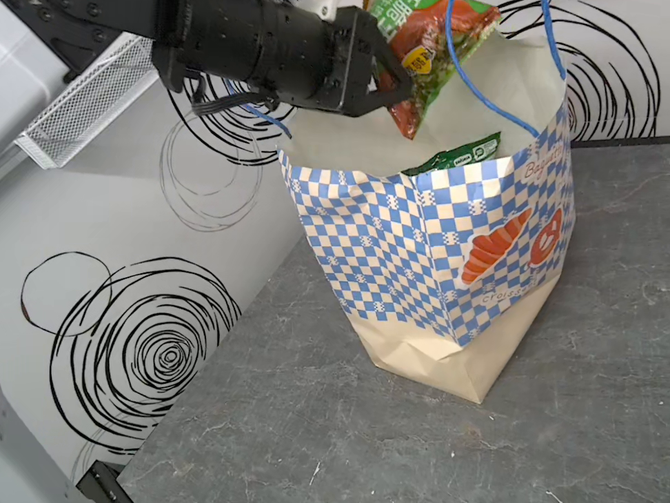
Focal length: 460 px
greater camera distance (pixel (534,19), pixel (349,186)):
pixel (534,19)
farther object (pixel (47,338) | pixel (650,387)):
pixel (47,338)
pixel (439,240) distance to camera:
14.0 inches
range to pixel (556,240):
16.4 inches
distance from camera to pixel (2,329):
26.0 inches
